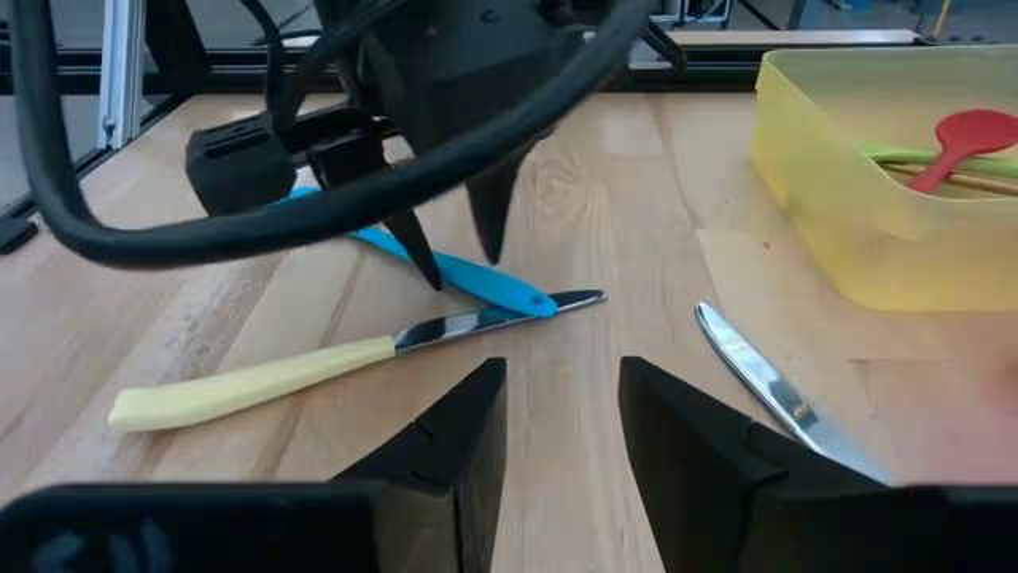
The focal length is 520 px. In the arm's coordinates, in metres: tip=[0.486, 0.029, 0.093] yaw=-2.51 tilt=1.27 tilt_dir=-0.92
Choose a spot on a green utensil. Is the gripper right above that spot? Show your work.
Green utensil: at (988, 166)
Going straight down, the gripper lands at: (557, 569)
Offset right in the picture ≈ 0.284 m
Offset up in the picture ≈ 0.227 m
Picture right, in the arm's axes = (cos(yaw), sin(yaw)) = (cos(-2.51), sin(-2.51)) = (-0.807, -0.590)
Picture up, in the arm's axes = (-sin(yaw), cos(yaw)) = (0.590, -0.807)
Move = offset right · picture right + offset up · picture up = 0.284 · (-0.807, -0.590) + 0.227 · (0.590, -0.807) = (-0.095, -0.351) m
New position = tip + move = (0.486, 0.029) + (-0.095, -0.351) = (0.391, -0.322) m
Distance to move = √((-0.095)² + (-0.351)²) = 0.364 m
Lined up (within 0.02 m)? 0.364 ≥ 0.02, so no
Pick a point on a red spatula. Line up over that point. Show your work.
Red spatula: at (977, 132)
Going straight down, the gripper lands at: (557, 569)
Offset right in the picture ≈ 0.284 m
Offset up in the picture ≈ 0.248 m
Picture right, in the arm's axes = (cos(yaw), sin(yaw)) = (cos(-2.51), sin(-2.51)) = (-0.807, -0.590)
Picture up, in the arm's axes = (-sin(yaw), cos(yaw)) = (0.590, -0.807)
Move = offset right · picture right + offset up · picture up = 0.284 · (-0.807, -0.590) + 0.248 · (0.590, -0.807) = (-0.083, -0.368) m
New position = tip + move = (0.486, 0.029) + (-0.083, -0.368) = (0.403, -0.339) m
Distance to move = √((-0.083)² + (-0.368)²) = 0.377 m
Lined up before moving (within 0.02 m)? 0.377 ≥ 0.02, so no
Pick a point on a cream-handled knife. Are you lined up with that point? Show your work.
Cream-handled knife: at (178, 405)
Going straight down, the gripper lands at: (557, 569)
Offset right in the picture ≈ -0.145 m
Offset up in the picture ≈ 0.055 m
Picture right, in the arm's axes = (cos(yaw), sin(yaw)) = (cos(-2.51), sin(-2.51)) = (-0.807, -0.590)
Picture up, in the arm's axes = (-sin(yaw), cos(yaw)) = (0.590, -0.807)
Move = offset right · picture right + offset up · picture up = -0.145 · (-0.807, -0.590) + 0.055 · (0.590, -0.807) = (0.149, 0.041) m
New position = tip + move = (0.486, 0.029) + (0.149, 0.041) = (0.635, 0.070) m
Distance to move = √(0.149² + 0.041²) = 0.155 m
Lined up (within 0.02 m)? 0.155 ≥ 0.02, so no
